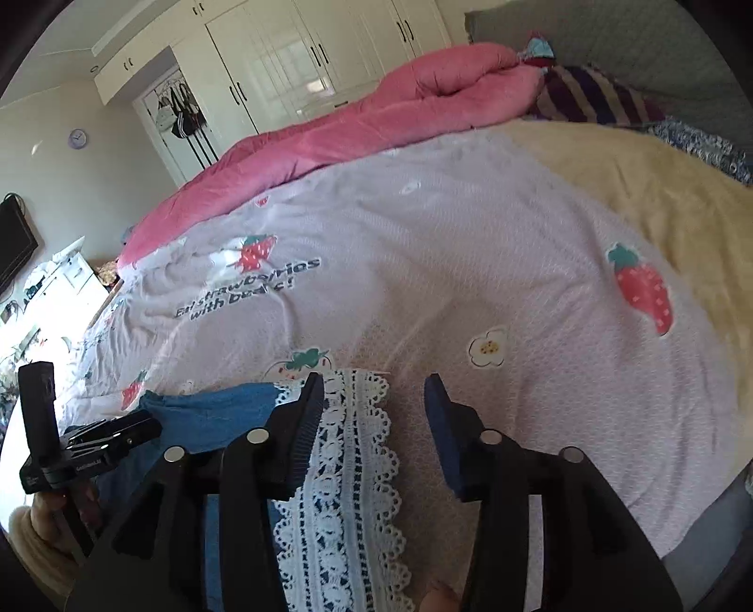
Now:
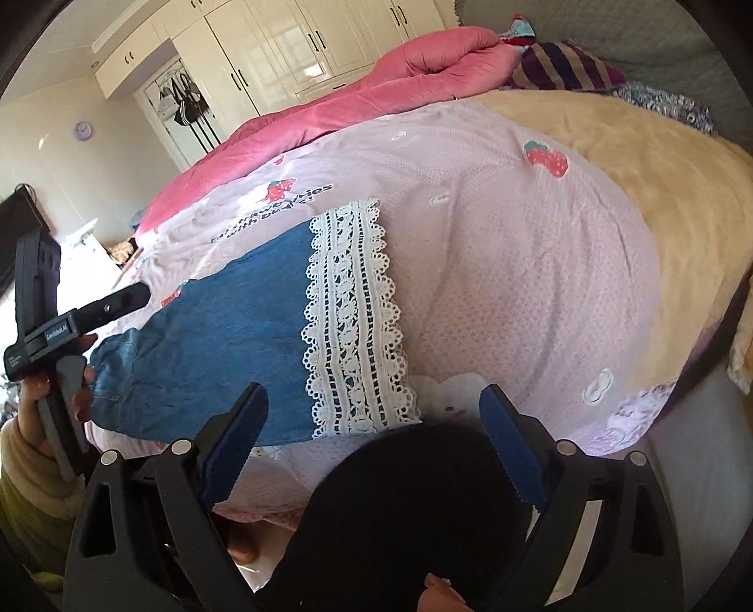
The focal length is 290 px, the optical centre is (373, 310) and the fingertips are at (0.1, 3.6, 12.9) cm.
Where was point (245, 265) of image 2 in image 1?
[194, 416]
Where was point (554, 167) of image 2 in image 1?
[655, 310]
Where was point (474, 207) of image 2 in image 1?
[544, 391]
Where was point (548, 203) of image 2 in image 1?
[651, 402]
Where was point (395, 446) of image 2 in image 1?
out of view
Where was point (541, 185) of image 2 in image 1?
[643, 354]
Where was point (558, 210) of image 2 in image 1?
[660, 417]
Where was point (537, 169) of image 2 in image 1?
[637, 319]
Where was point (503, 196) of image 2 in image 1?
[590, 372]
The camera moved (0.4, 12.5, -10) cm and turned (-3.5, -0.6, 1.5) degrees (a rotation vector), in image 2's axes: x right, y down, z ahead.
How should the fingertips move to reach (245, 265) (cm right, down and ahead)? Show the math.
In image 1: (194, 416)
Lens distortion: too large to triangulate
Estimated depth ≈ 29.5 cm
Right of the camera ≈ -14.1 cm
Down from the camera ≈ -5.0 cm
Offset = (right, down, depth) - fingertips = (-14.1, -5.0, 29.5) - (0.1, 3.6, 12.9) = (-14.2, -8.6, 16.6) cm
Is that point where the fingertips would close? no
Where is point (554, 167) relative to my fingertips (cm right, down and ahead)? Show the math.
In image 1: (655, 310)
Lens distortion: too large to triangulate
Estimated depth ≈ 21.0 cm
Right of the camera ≈ 17.1 cm
Down from the camera ≈ -13.5 cm
Offset = (right, down, depth) - fingertips = (17.1, -13.5, 21.0) - (0.1, 3.6, 12.9) = (17.0, -17.1, 8.1) cm
Is that point where the fingertips would close? no
